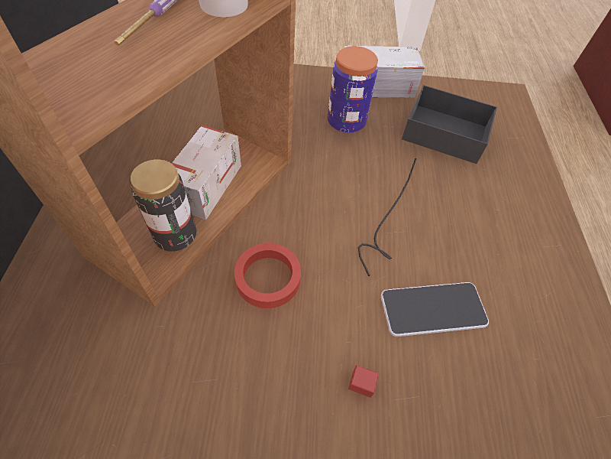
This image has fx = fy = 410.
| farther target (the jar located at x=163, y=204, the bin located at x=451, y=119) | bin |
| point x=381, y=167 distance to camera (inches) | 31.5 |
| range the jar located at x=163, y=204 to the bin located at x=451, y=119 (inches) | 25.4 |
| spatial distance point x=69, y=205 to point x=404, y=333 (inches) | 18.6 |
